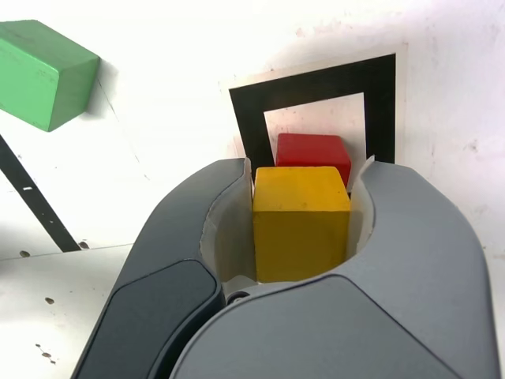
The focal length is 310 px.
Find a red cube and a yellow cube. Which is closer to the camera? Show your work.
Red cube: pixel (313, 148), depth ≈ 18.3 cm
Yellow cube: pixel (301, 226), depth ≈ 11.8 cm
Comparison: 11.8 < 18.3
Answer: yellow cube
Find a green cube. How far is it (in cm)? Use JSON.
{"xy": [43, 75], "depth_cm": 15.5}
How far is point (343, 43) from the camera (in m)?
0.172
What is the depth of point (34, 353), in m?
0.384
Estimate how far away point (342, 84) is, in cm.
18.4
